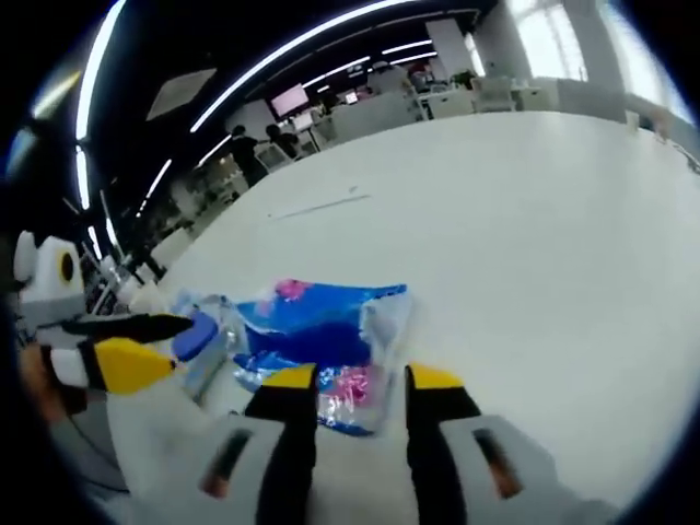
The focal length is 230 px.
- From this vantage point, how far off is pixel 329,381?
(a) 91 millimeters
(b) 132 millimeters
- b
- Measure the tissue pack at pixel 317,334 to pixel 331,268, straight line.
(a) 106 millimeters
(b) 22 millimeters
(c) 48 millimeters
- a
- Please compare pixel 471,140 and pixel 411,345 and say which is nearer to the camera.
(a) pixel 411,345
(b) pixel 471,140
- a
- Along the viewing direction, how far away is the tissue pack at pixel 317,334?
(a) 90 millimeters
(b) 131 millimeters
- b
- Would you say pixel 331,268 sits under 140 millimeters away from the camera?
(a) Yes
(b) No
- b
